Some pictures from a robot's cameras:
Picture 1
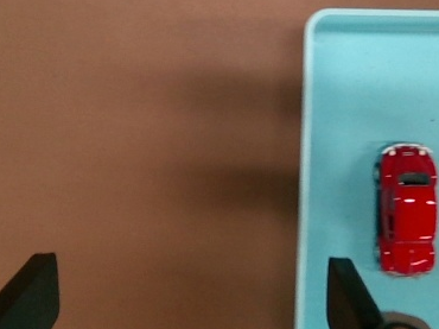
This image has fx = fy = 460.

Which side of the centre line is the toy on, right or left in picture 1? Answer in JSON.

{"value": "right"}

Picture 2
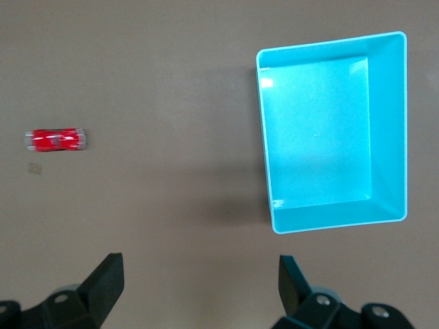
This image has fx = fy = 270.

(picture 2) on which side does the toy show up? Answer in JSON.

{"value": "left"}

